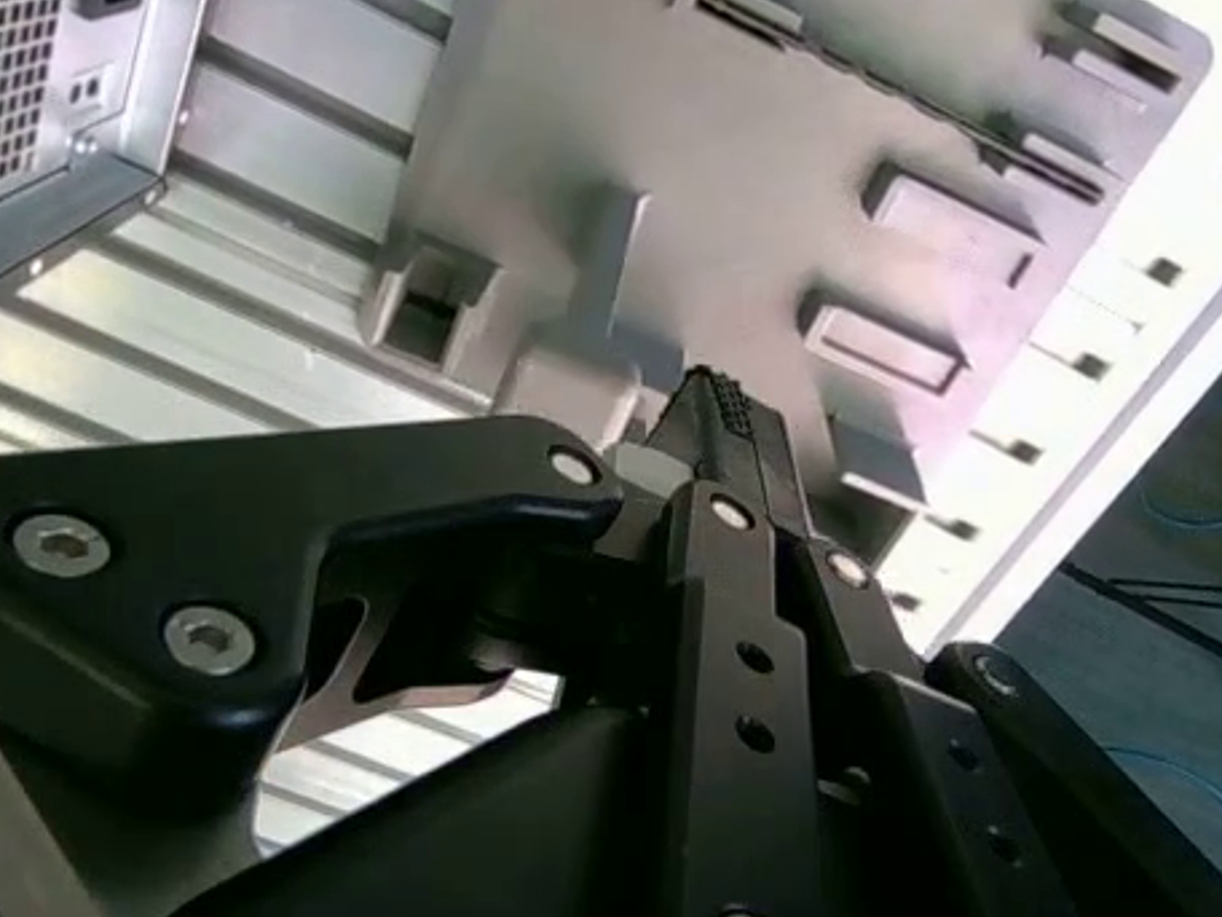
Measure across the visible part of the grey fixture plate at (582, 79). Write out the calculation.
Physical size ≈ 21.6 cm
Edges: (448, 49), (1078, 259)
Size in the image = √((1078 − 448)² + (259 − 49)²) = 664 px
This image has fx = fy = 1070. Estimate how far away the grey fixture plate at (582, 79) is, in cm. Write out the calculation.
Depth = focal length × physical size / size in the image = 1070 × 21.6 / 664 = 34.8 cm
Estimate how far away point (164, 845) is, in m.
0.074
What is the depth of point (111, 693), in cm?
6.9
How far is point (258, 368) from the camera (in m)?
0.396
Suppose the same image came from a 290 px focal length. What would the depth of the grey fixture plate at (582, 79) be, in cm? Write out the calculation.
Depth = focal length × physical size / size in the image = 290 × 21.6 / 664 = 9.4 cm
